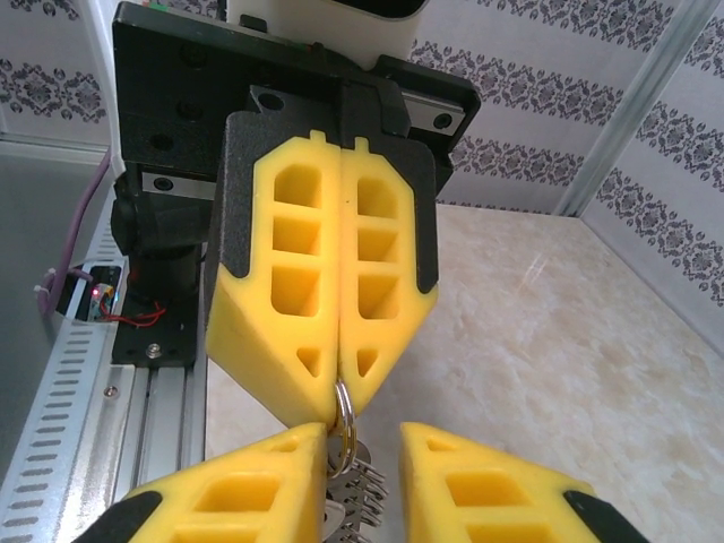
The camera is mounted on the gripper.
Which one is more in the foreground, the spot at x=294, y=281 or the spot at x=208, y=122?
The spot at x=294, y=281.
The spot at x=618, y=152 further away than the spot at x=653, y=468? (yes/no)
Yes.
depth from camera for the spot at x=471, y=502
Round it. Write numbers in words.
Seven centimetres.
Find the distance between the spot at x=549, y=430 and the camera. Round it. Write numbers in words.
Forty-six centimetres.
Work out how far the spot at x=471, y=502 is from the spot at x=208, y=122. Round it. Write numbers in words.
Eleven centimetres.
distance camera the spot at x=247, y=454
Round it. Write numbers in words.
Eight centimetres.
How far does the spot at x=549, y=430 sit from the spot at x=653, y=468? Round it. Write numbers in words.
Eleven centimetres.
